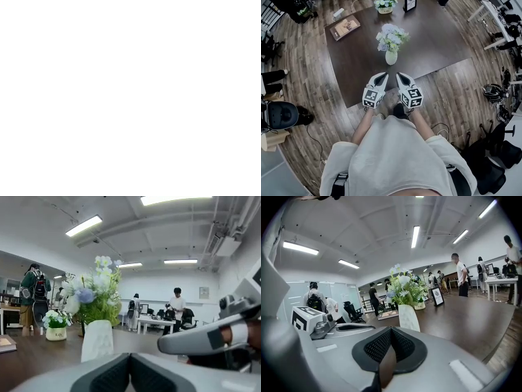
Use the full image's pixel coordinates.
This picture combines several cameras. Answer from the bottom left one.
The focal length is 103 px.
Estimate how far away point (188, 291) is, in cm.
439.5
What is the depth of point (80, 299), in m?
0.183
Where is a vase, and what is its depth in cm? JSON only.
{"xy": [97, 340], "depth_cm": 19.1}
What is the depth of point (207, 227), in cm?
214.7
